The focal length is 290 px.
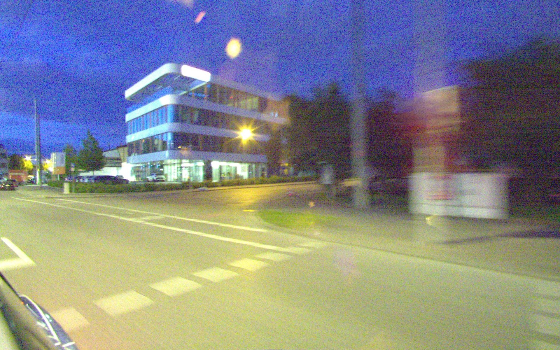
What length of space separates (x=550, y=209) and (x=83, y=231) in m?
17.3

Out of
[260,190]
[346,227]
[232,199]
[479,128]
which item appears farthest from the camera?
[260,190]

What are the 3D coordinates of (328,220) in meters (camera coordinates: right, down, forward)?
(2.03, 1.71, 11.11)

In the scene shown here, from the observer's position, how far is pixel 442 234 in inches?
310

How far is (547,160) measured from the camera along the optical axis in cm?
991

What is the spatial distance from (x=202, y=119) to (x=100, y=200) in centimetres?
1818

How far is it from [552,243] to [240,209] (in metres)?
13.4

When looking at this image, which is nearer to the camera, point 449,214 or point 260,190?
point 449,214

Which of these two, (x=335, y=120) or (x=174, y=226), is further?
(x=335, y=120)

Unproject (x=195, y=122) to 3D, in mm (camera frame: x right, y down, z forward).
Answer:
(-11500, -7221, 41647)

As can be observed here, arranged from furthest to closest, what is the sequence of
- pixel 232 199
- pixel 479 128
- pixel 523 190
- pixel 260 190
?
pixel 260 190 → pixel 232 199 → pixel 523 190 → pixel 479 128

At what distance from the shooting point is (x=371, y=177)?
20.1 m

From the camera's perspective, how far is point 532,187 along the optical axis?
35.9ft

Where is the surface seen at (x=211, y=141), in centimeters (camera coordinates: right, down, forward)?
(-925, -461, 4214)

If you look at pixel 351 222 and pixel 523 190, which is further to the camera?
pixel 523 190

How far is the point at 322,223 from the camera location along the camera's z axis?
382 inches

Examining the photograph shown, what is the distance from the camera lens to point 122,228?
11.0 m

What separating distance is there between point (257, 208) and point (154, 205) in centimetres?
936

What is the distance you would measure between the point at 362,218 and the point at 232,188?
23.7 m

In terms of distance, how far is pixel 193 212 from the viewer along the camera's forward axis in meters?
16.7

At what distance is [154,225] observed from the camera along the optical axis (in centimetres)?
1192

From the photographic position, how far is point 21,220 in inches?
576

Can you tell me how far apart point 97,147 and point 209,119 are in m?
21.1
